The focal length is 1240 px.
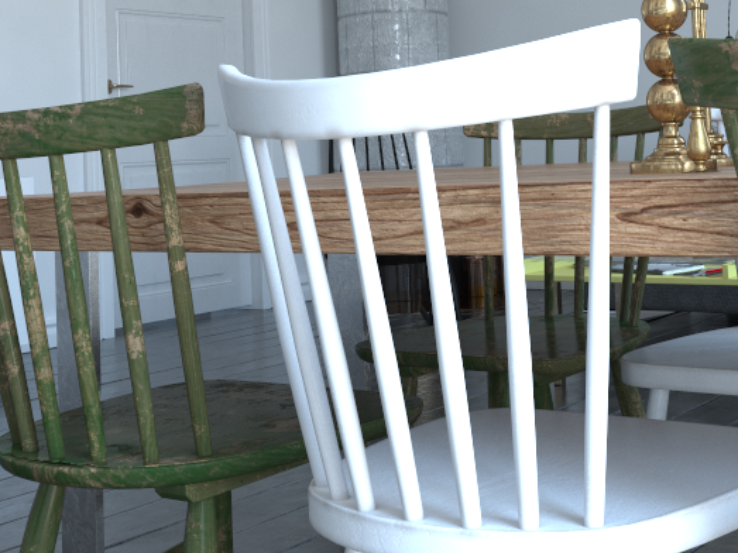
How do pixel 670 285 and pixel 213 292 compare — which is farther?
pixel 213 292

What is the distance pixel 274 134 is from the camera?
1.06 meters

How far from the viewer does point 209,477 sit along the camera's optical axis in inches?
53.6

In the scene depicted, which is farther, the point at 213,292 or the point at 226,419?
the point at 213,292

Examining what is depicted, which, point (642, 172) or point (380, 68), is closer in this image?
point (642, 172)

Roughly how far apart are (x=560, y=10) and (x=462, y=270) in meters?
1.47

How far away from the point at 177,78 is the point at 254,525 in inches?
148

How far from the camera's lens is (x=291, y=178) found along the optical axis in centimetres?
106

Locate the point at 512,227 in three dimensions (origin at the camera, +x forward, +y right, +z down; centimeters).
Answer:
(97, 11, -4)

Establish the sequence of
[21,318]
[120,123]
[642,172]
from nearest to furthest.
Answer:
1. [120,123]
2. [642,172]
3. [21,318]

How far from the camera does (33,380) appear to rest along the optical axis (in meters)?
4.75

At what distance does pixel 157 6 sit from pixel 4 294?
4791mm

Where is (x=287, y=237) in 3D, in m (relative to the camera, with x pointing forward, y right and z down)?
(1.13, -0.07, -0.04)

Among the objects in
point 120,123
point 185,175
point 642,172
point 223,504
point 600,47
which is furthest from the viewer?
point 185,175

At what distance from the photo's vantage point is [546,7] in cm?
645

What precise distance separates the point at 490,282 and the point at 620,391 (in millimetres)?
324

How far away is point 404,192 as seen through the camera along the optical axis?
1149 millimetres

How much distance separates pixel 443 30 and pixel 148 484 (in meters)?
5.49

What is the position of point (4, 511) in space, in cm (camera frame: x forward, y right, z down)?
(297, -80, 51)

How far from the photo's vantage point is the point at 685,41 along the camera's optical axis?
885 mm

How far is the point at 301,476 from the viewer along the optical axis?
3093 millimetres

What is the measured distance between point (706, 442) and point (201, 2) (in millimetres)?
5282

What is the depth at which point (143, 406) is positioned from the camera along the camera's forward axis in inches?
53.0
